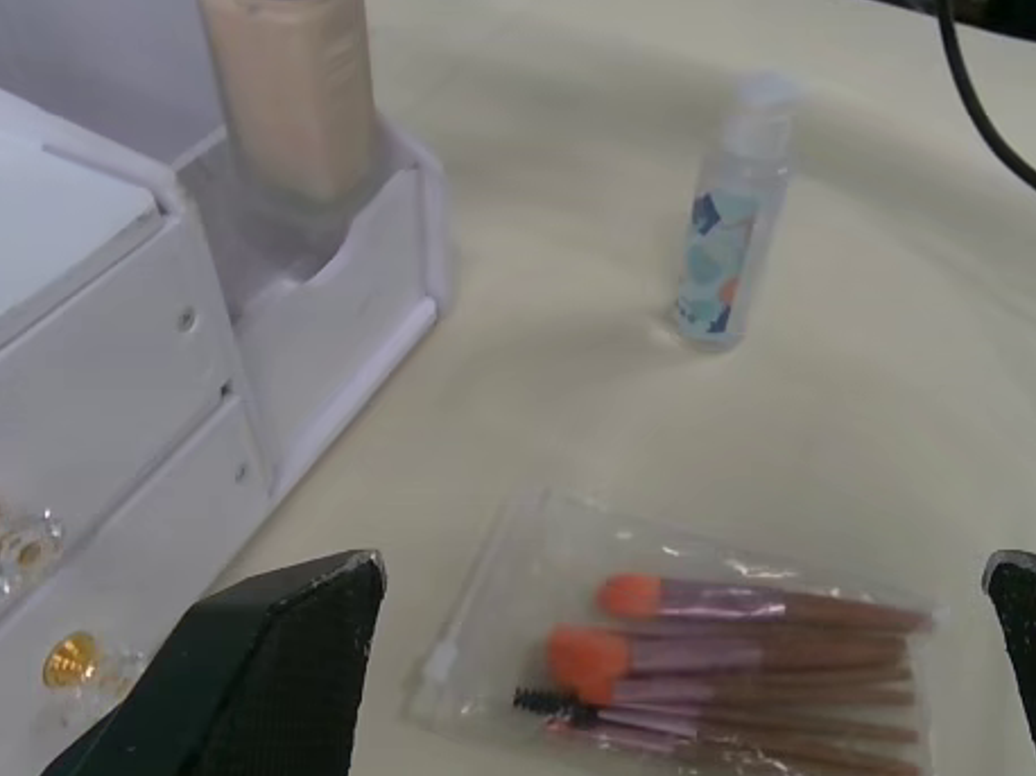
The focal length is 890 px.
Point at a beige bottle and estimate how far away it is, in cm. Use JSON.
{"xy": [286, 28], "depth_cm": 24.4}
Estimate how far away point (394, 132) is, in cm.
30.1
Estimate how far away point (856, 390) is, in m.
0.362
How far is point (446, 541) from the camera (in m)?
0.299
